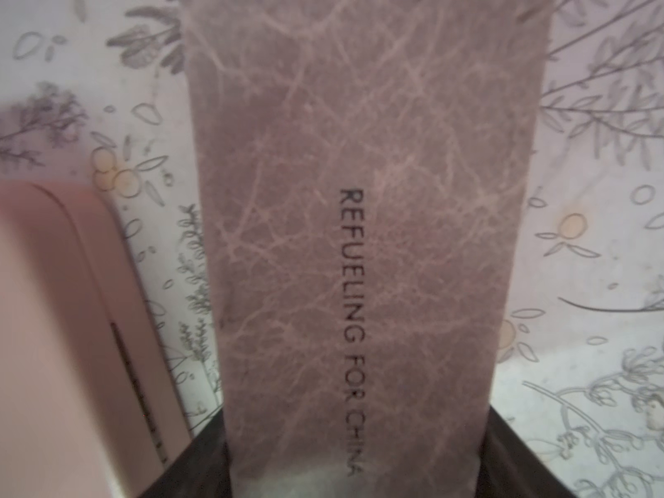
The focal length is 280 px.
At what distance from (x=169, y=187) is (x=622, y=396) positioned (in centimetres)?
18.0

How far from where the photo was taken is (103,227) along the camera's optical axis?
9.8cm

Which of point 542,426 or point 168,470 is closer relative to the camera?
point 168,470

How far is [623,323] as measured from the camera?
0.092m

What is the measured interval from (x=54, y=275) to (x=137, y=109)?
0.052 m

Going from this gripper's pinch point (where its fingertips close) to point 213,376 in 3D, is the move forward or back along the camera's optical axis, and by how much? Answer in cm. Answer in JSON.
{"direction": "forward", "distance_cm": 2.1}

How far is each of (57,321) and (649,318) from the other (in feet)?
0.636

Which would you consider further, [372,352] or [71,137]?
[71,137]

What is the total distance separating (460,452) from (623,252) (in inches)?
3.25

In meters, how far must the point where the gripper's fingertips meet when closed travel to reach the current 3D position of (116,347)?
0.084

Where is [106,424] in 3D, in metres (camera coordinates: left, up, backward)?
(0.073, -0.054, -0.098)

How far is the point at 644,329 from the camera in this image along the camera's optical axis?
9.2 cm

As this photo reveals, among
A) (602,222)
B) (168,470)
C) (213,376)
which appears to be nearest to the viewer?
(168,470)

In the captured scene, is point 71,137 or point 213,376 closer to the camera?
point 71,137

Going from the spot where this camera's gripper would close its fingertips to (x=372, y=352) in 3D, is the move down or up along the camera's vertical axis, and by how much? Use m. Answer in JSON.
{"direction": "up", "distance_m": 0.027}

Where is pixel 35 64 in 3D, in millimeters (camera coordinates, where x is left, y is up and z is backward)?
(88, 51, -90)

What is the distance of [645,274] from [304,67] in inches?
4.89

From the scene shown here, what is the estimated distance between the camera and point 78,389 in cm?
9.3

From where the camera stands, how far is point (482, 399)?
0.064 meters

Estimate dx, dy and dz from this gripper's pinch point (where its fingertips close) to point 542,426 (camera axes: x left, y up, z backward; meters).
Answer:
(-0.074, -0.015, -0.008)

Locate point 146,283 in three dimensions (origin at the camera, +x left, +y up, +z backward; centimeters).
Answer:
(6.6, -1.2, -10.6)

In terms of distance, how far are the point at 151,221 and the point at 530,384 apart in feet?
0.483

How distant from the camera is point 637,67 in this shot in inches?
2.92

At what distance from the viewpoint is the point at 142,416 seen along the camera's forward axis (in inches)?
4.21

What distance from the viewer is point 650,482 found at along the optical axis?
0.346ft

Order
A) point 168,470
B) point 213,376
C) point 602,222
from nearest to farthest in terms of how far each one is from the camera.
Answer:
point 168,470
point 602,222
point 213,376

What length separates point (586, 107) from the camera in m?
0.077
